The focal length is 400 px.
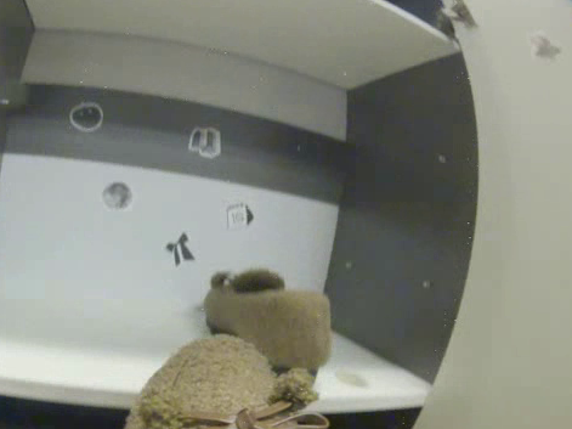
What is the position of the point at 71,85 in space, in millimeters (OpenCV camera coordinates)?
(-271, -221, 459)

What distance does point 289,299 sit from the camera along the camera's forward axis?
306mm

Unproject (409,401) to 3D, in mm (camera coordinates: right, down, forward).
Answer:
(138, 185, 327)

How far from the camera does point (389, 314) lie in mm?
484

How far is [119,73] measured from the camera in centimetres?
49.2

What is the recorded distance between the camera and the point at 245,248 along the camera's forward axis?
1.857 feet

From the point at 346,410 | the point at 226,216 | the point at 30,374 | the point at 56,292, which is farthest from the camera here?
the point at 226,216

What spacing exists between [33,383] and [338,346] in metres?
0.38

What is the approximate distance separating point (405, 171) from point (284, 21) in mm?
268

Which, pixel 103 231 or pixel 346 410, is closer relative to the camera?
pixel 346 410

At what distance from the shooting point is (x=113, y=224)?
48.1cm

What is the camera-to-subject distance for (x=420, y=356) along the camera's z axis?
410 mm

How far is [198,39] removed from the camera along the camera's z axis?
0.53 metres

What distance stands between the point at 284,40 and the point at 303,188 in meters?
0.26

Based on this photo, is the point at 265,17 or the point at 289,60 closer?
the point at 265,17

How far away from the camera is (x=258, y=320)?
318 mm

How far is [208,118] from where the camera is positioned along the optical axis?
0.55 meters

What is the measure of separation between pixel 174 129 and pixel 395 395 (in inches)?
17.95

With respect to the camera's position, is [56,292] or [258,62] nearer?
[56,292]

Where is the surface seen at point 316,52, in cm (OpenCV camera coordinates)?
(7.2, -27.8, 55.4)

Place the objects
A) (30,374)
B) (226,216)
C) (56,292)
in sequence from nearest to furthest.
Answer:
(30,374) < (56,292) < (226,216)

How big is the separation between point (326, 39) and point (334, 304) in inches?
17.28

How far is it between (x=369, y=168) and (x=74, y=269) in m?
0.46
